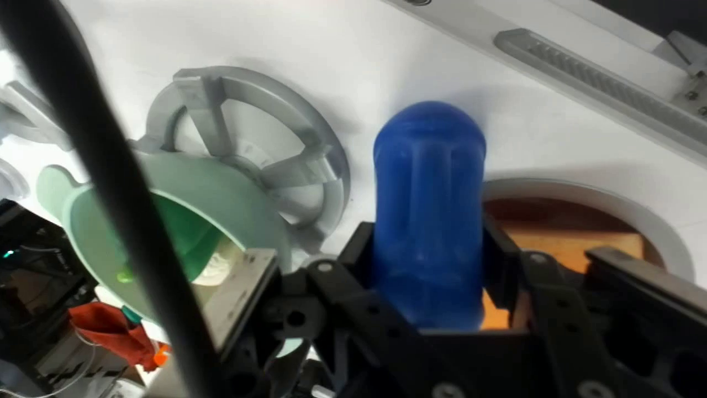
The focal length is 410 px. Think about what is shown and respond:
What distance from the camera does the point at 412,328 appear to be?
0.09 metres

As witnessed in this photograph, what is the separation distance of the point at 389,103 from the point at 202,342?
158mm

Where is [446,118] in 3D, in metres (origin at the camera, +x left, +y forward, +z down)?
(-0.034, 0.148, -0.030)

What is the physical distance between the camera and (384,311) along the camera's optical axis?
0.10 m

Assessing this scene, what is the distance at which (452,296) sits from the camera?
0.13m

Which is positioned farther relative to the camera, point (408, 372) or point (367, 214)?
point (367, 214)

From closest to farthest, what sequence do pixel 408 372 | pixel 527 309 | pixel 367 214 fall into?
pixel 408 372 < pixel 527 309 < pixel 367 214

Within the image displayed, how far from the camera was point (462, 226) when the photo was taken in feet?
0.44

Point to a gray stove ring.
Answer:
[293,108]

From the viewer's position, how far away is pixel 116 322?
3.398 feet

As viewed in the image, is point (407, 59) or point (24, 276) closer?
point (407, 59)

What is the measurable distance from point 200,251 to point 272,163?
0.07m

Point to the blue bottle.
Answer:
(428, 215)

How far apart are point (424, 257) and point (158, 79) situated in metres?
0.19

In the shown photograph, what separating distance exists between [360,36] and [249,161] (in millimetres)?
95

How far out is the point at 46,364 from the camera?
1363mm

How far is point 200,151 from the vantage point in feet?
0.80

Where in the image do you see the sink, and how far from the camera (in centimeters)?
(646,224), 20.4 centimeters

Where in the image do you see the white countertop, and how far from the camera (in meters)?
[342,50], 0.194 meters

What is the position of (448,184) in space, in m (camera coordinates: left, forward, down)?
(-0.033, 0.138, -0.005)

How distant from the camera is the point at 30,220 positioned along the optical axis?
1.70 meters
